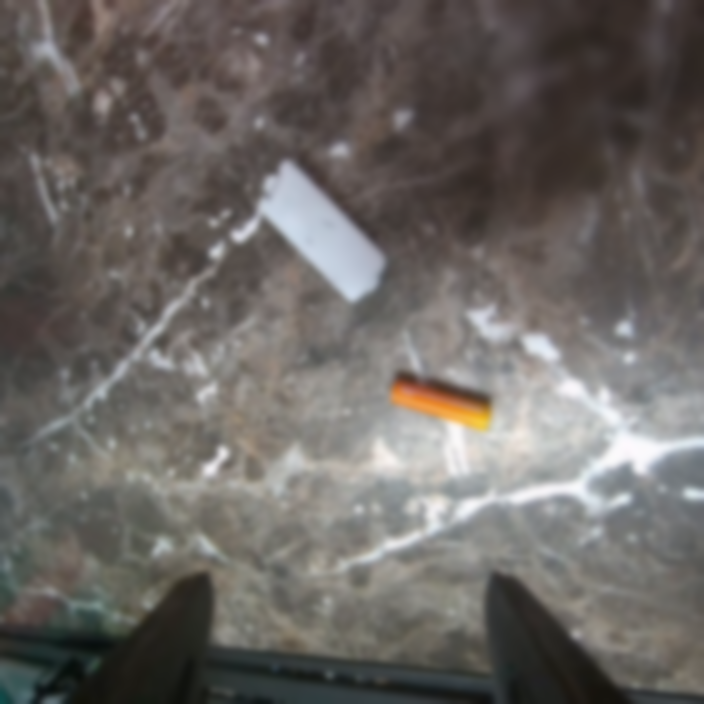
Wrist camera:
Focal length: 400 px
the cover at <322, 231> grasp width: 25 mm
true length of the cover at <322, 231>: 62 mm
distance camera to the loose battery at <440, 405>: 171 mm
